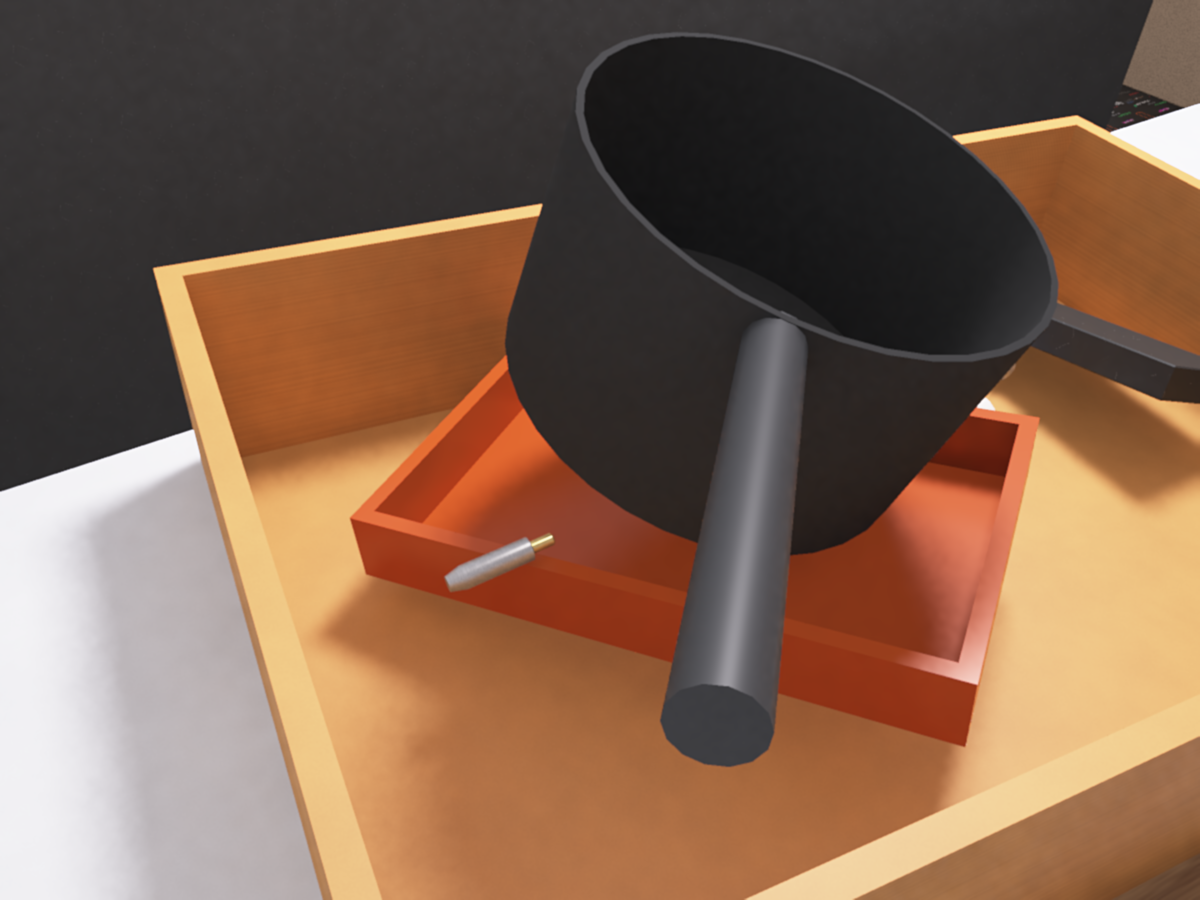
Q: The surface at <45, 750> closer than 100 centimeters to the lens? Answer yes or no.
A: Yes
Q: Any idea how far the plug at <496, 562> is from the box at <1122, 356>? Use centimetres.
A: 38.4 centimeters
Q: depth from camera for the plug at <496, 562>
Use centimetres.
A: 43.5 centimeters
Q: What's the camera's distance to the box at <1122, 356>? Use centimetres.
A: 59.3 centimeters
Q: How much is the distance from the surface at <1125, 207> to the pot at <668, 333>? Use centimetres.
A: 48.0 centimeters
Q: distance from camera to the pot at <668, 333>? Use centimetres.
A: 35.9 centimeters
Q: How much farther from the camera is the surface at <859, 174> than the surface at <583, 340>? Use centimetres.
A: 11.0 centimeters
